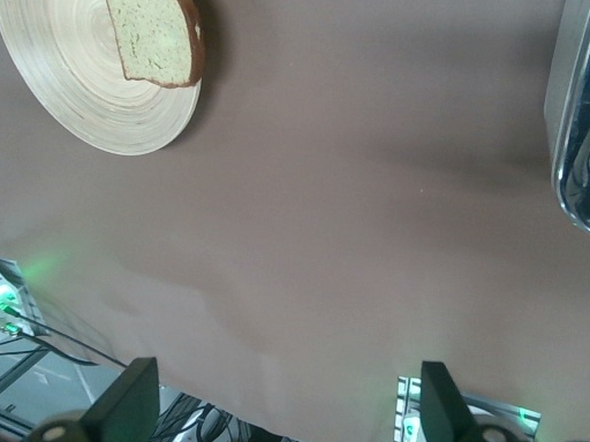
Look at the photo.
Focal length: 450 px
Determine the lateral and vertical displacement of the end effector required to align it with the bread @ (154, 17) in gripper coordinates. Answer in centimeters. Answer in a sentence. Move 16.4 centimetres to the left and 22.5 centimetres up.
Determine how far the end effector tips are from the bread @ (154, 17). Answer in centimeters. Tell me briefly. About 43.5 centimetres straight-line.
